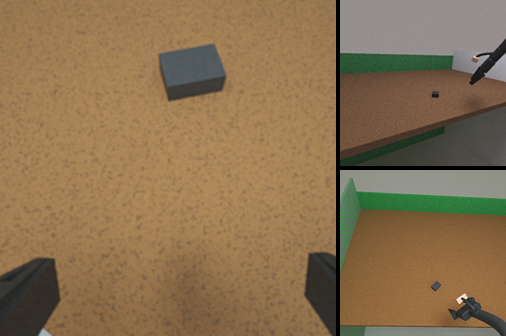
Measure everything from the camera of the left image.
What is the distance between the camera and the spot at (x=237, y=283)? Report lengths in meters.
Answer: Approximately 0.205 m
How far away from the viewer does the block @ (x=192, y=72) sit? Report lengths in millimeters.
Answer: Approximately 252 mm
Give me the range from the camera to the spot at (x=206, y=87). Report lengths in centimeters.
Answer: Approximately 26.0 cm
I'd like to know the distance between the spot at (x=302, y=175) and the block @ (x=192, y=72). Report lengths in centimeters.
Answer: Approximately 13.9 cm
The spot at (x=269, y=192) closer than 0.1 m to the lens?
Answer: Nope
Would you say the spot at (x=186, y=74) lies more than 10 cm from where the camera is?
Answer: Yep
